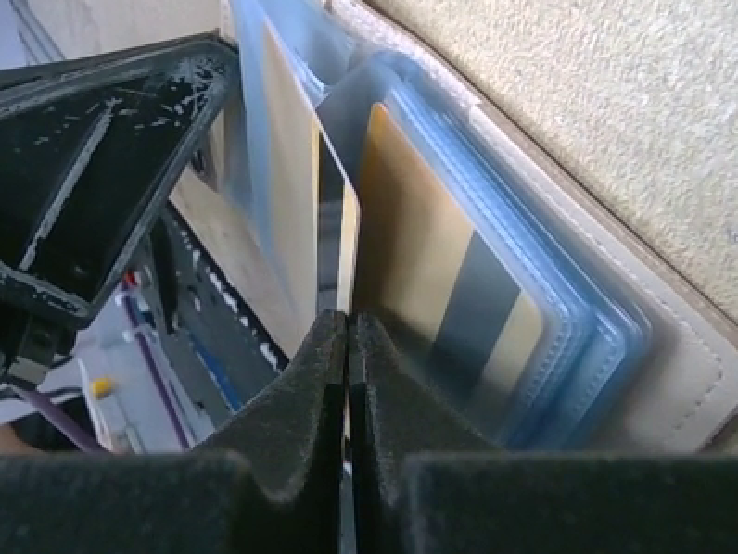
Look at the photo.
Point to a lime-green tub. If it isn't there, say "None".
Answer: None
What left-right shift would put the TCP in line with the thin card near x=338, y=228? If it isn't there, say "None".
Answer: left by 2 millimetres
